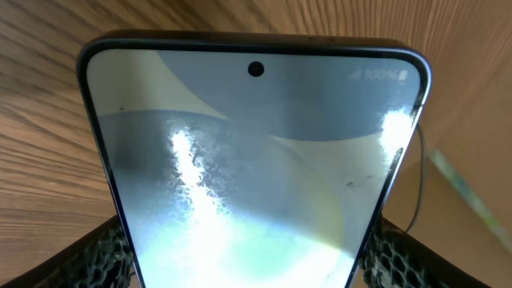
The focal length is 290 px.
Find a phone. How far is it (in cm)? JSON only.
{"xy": [253, 125], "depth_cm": 7.0}
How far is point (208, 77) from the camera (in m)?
0.064
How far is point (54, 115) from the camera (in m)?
0.130
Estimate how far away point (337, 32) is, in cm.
17.4
